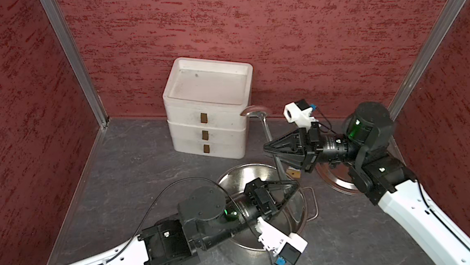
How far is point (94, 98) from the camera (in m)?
1.158
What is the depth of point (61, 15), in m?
0.929
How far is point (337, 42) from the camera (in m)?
0.998
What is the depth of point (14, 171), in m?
0.763
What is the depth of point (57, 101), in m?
0.959
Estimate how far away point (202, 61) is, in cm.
103.8
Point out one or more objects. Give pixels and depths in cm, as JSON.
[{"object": "white three-drawer organizer", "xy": [205, 101], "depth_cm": 93.6}]
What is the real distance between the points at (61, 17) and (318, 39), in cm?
81.8
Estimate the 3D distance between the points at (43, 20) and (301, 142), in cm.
84.7
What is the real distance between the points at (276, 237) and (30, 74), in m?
0.801
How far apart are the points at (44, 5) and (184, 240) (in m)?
0.836
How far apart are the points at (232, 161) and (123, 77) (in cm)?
51.2
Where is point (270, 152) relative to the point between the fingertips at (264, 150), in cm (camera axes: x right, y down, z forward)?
1.0, 0.4, -1.3
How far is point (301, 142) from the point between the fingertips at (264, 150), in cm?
7.3
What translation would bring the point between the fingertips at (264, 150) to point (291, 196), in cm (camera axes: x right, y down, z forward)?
4.3, 8.3, -5.2
